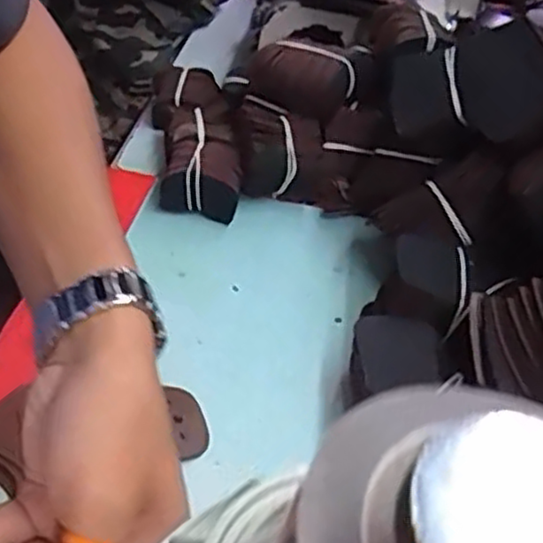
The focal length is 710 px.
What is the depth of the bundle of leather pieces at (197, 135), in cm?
81.7
